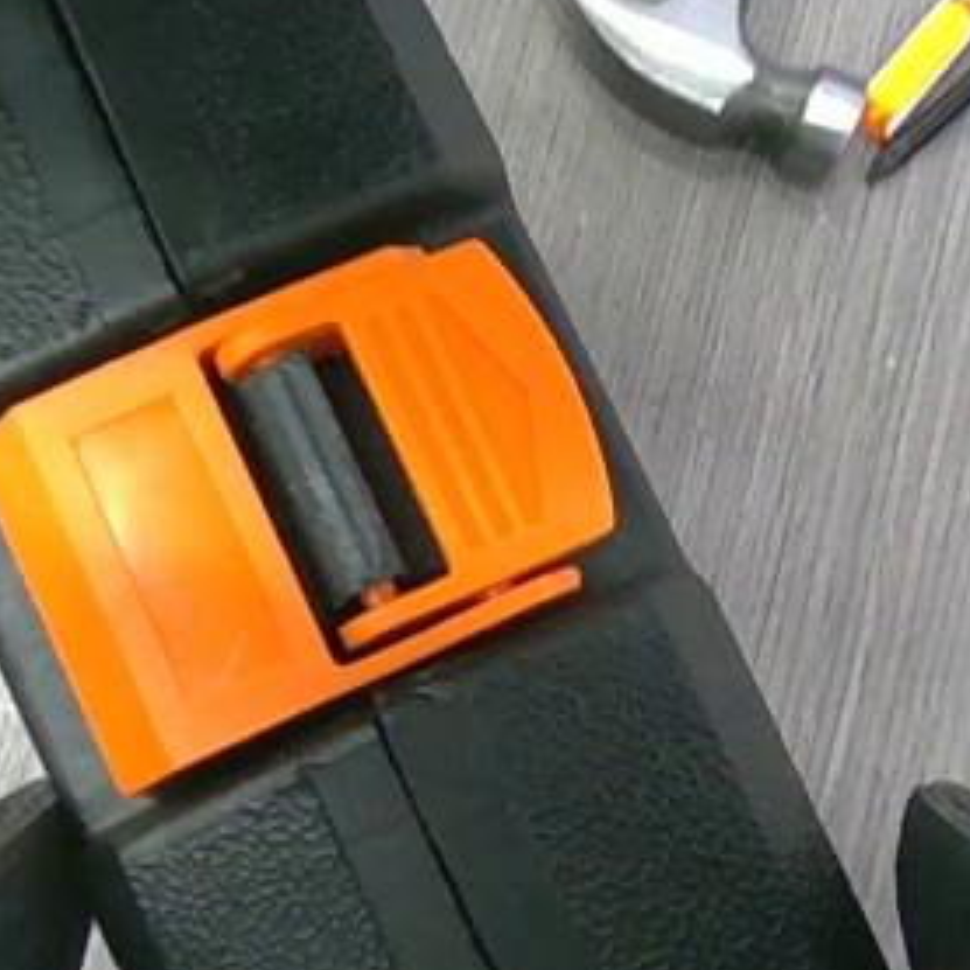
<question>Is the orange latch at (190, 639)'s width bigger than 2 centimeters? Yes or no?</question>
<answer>yes</answer>
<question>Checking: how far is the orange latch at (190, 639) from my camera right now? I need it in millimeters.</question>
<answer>about 122 millimeters</answer>
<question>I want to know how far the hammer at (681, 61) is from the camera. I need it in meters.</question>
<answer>about 0.268 meters</answer>
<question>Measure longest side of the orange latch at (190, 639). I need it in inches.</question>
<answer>about 2.1 inches</answer>
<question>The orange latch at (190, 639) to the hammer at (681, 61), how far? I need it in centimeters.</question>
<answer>about 19.5 centimeters</answer>
